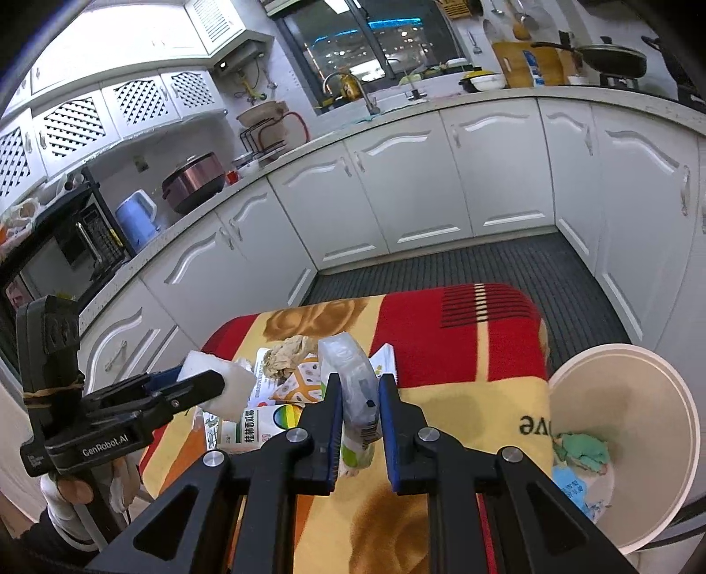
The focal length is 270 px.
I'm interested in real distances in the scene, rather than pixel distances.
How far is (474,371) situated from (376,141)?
1151mm

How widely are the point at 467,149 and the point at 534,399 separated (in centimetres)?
116.4

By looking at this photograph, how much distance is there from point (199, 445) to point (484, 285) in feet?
1.484

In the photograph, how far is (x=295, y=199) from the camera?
133.2 centimetres

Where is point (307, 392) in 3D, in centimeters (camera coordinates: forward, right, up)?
(25.7, -4.6, -7.7)

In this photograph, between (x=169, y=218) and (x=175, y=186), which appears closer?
(x=175, y=186)

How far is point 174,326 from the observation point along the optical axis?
0.742m

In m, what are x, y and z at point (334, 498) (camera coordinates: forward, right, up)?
(0.202, -0.018, -0.164)

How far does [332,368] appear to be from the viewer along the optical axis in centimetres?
12.6

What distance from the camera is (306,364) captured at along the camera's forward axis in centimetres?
29.3

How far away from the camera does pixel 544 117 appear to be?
2.326 ft

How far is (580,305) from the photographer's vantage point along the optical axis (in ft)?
2.481

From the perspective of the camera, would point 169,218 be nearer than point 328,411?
No

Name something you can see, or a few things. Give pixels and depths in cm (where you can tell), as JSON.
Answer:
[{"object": "green label", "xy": [355, 393], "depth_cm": 11.3}, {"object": "beige trash bin", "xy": [627, 446]}]

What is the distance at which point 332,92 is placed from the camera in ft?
4.357

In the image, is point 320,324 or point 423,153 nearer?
point 320,324

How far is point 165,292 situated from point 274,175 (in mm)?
858

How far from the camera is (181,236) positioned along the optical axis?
2.593 feet
